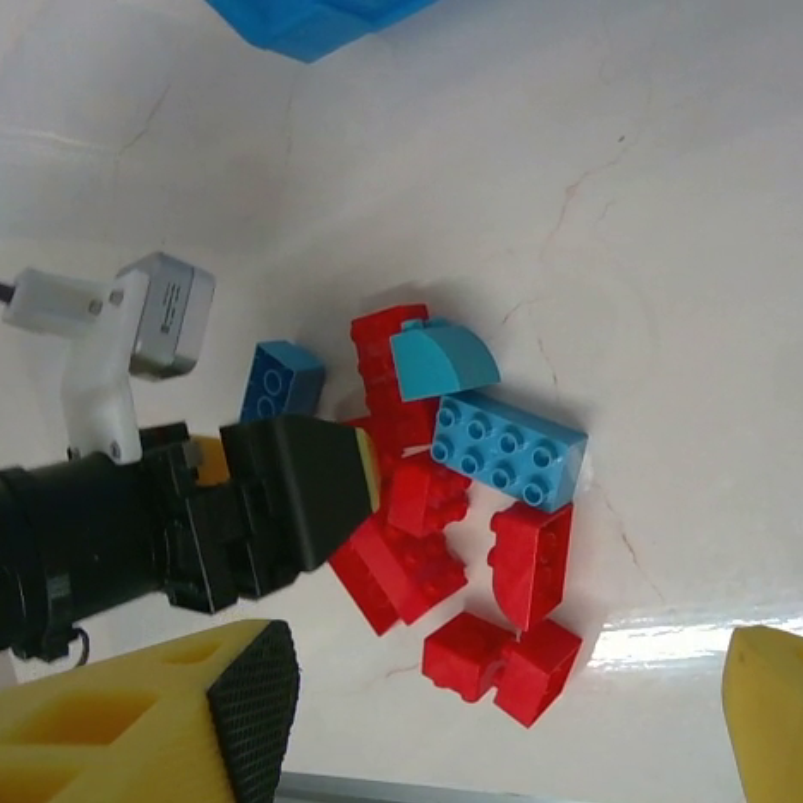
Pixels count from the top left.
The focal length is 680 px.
**Question:** Verify: width of the small light-blue curved plastic brick at x=441, y=359 > 0.02 m?
**Answer:** Yes.

**Question:** longest dimension the blue brick at x=498, y=445
**Answer:** 0.064 m.

**Question:** With the gripper opened to 0.056 m, will the blue brick at x=498, y=445 fit between the fingers?
**Answer:** Yes.

